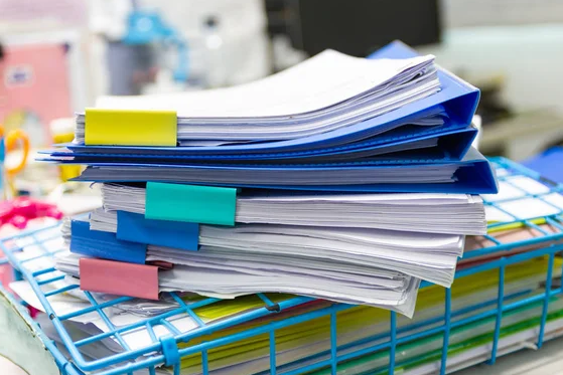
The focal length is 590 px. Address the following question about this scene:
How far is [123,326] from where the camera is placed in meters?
0.46

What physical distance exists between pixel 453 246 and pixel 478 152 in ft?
0.35

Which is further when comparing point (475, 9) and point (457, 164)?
point (475, 9)

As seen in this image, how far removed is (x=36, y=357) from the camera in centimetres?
50

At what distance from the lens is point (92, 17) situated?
1.90m

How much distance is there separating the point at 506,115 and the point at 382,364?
1.91 metres

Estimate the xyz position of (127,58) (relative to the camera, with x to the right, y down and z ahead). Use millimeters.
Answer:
(-516, -432, 1987)

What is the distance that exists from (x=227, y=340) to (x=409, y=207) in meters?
0.17

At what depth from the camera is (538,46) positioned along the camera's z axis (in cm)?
228

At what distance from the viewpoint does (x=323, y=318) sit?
0.51 meters

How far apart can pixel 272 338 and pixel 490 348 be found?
245 mm

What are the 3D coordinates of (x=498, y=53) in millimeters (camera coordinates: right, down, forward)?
(889, -550, 2421)

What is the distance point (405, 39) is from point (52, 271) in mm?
1827

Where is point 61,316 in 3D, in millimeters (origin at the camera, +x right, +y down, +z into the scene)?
(-176, 103, 475)

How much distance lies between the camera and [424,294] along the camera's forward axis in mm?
555

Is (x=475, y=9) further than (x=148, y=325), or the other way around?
(x=475, y=9)

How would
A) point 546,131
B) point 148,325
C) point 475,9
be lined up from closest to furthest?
point 148,325, point 546,131, point 475,9

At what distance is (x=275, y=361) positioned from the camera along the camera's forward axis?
1.58 ft

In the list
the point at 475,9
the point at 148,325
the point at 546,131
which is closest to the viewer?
the point at 148,325

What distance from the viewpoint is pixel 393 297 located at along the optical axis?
460 millimetres

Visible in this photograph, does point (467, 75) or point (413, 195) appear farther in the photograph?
point (467, 75)

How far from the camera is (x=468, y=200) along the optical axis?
1.51 ft

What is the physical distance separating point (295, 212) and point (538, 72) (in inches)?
84.0
